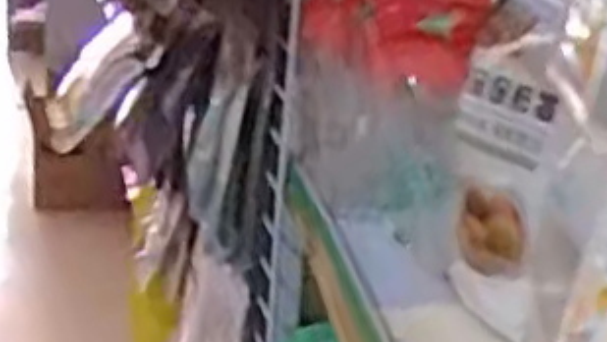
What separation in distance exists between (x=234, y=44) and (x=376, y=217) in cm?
21.0

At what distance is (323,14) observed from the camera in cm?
92.9

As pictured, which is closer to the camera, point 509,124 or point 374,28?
point 509,124

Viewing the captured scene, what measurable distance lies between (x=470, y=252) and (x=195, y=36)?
0.504 m

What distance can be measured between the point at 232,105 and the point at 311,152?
8.7cm

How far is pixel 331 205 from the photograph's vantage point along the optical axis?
38.93 inches

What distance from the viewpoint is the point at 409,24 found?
861 millimetres

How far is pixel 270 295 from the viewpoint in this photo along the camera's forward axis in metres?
1.074

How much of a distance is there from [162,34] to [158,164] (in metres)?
0.208

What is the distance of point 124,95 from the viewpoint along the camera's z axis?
127.0 centimetres

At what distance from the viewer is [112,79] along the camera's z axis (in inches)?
50.45

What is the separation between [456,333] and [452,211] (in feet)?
0.273

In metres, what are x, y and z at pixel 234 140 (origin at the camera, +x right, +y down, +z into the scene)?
(-0.058, -0.026, 1.056)

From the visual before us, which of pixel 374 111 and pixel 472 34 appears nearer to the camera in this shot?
pixel 472 34

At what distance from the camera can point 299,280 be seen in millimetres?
1076

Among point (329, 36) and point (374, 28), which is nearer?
point (374, 28)

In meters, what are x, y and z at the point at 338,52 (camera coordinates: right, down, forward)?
(0.027, -0.089, 0.920)

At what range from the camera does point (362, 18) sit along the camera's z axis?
0.869 m

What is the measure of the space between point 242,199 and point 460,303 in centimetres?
33.0

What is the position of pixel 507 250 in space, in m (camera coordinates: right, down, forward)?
(0.126, 0.049, 0.736)

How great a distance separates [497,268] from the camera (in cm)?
74.8

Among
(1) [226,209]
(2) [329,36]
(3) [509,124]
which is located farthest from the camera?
(1) [226,209]

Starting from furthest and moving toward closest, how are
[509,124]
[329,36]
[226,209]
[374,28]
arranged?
1. [226,209]
2. [329,36]
3. [374,28]
4. [509,124]
